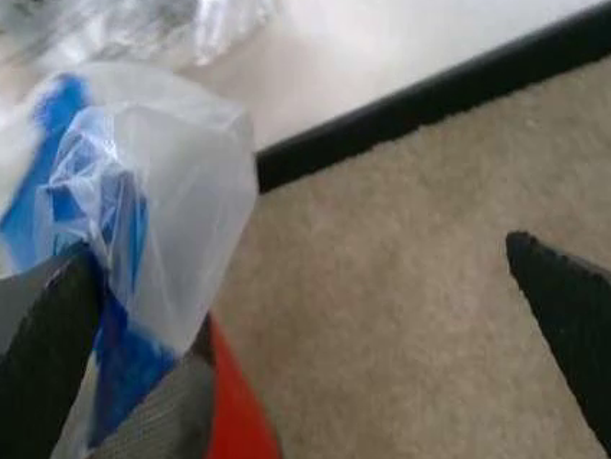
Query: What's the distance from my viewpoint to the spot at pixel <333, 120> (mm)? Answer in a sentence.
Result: Seen from the camera, the spot at pixel <333, 120> lies at a depth of 582 millimetres.
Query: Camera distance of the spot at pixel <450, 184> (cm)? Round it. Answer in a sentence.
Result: The distance from the camera to the spot at pixel <450, 184> is 54 centimetres.
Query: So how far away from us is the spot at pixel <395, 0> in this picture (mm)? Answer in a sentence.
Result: In camera coordinates, the spot at pixel <395, 0> has a depth of 503 millimetres.
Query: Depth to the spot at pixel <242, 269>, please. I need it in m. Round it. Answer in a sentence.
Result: In this image, the depth of the spot at pixel <242, 269> is roughly 0.58 metres.
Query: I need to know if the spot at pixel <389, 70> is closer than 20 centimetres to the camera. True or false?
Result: false
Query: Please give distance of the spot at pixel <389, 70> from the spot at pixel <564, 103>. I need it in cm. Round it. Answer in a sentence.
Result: The distance separating the spot at pixel <389, 70> and the spot at pixel <564, 103> is roughly 19 centimetres.
